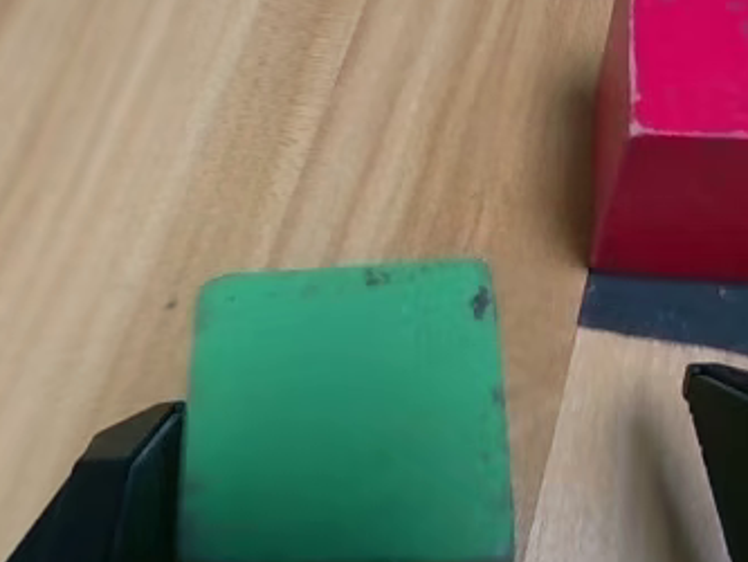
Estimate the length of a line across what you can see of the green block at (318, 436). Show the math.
Actual span ≈ 4.1 cm
Endpoints: (182, 440), (506, 432)
Span in pixels = √((506 - 182)² + (440 - 432)²) = 324 px
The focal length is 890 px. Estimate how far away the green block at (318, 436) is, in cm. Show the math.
Depth = focal length · actual span / span in pixels = 890 · 4.1 / 324 = 11.3 cm
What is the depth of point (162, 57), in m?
0.192
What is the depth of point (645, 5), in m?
0.133
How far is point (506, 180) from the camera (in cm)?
16.9
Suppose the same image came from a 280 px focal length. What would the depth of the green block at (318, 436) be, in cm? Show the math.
Depth = focal length · actual span / span in pixels = 280 · 4.1 / 324 = 3.5 cm
